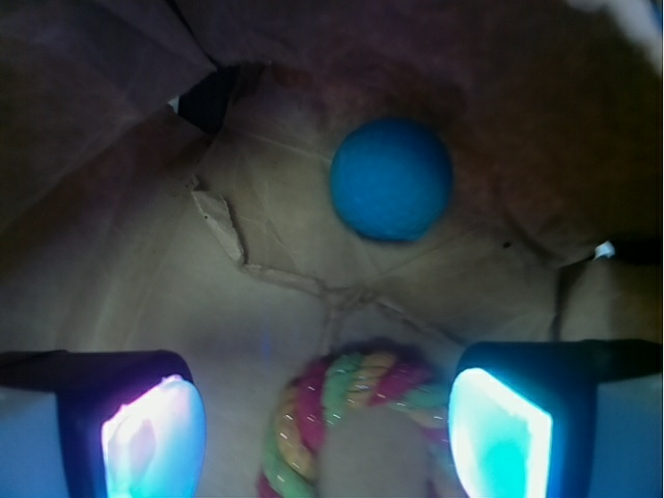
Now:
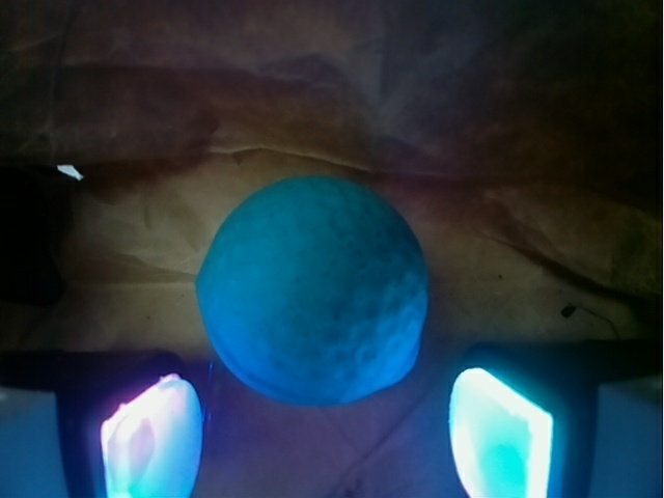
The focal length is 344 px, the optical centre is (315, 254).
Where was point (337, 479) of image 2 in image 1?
[364, 281]
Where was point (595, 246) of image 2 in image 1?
[535, 214]
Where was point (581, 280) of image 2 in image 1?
[520, 232]
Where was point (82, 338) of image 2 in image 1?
[233, 162]
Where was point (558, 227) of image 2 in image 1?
[521, 197]
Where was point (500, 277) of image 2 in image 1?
[479, 215]
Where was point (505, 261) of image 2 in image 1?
[486, 207]
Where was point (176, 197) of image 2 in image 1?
[324, 97]
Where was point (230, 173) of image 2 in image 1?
[362, 96]
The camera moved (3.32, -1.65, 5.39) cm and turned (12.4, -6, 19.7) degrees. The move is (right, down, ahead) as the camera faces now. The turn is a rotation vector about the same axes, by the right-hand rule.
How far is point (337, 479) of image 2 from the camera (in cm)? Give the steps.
Same point in image 1: (364, 281)
Lens distortion: too large to triangulate
Depth ≈ 6.4 cm
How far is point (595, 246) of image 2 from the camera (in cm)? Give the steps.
Same point in image 1: (535, 214)
Lens distortion: too large to triangulate
Depth ≈ 6.6 cm
